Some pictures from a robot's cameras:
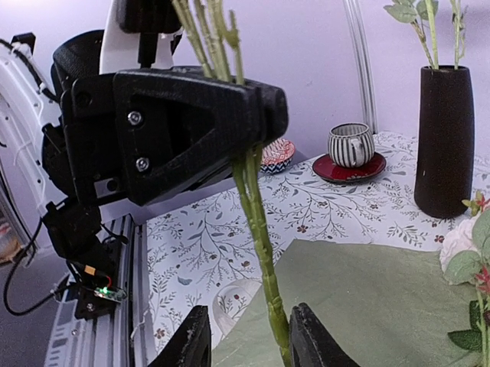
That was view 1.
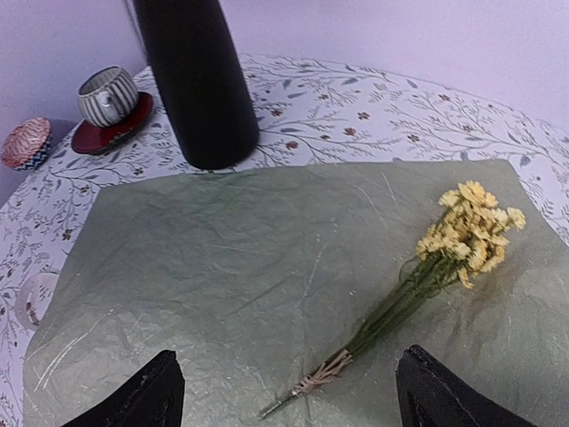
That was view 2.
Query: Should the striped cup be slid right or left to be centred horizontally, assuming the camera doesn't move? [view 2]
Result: right
